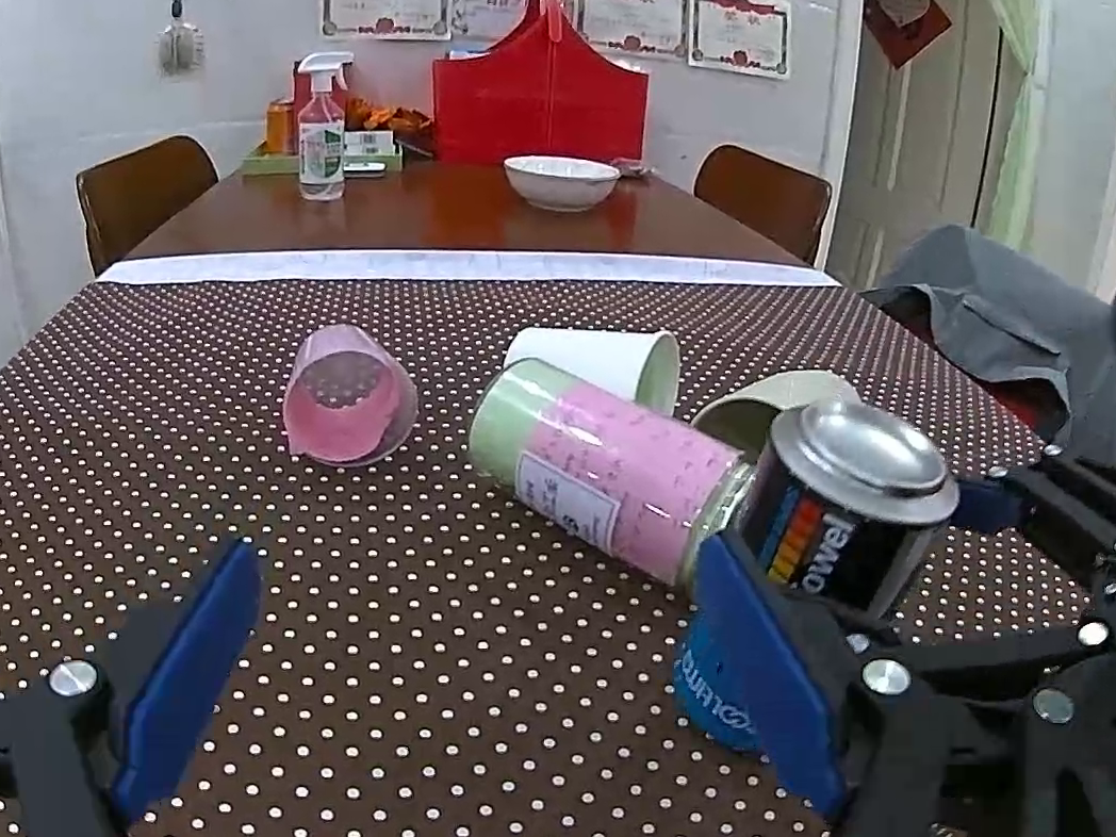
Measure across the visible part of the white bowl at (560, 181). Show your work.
Physical size ~ 15.3 cm
Edges: (507, 180), (614, 189)
Size in the image = sqrt((614 - 507)**2 + (189 - 180)**2) = 107 px
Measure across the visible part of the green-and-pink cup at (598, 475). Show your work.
Physical size ~ 6.6 cm
Edges: (570, 532), (635, 401)
Size in the image = sqrt((635 - 570)**2 + (532 - 401)**2) = 146 px
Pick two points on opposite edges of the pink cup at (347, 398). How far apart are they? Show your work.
Physical size ~ 7.1 cm
Edges: (289, 379), (414, 420)
Size in the image = sqrt((414 - 289)**2 + (420 - 379)**2) = 132 px
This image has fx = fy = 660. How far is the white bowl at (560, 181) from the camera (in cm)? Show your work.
Distance = focal length * physical size / size in the image = 660 * 15.3 / 107 = 94.4 cm
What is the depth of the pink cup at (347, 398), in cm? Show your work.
Distance = focal length * physical size / size in the image = 660 * 7.1 / 132 = 35.5 cm
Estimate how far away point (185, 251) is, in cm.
68.8
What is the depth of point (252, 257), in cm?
65.2
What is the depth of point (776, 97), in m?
1.419
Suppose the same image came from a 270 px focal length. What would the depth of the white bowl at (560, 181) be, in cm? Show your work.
Distance = focal length * physical size / size in the image = 270 * 15.3 / 107 = 38.6 cm
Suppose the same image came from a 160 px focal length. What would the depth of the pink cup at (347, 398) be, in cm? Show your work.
Distance = focal length * physical size / size in the image = 160 * 7.1 / 132 = 8.6 cm
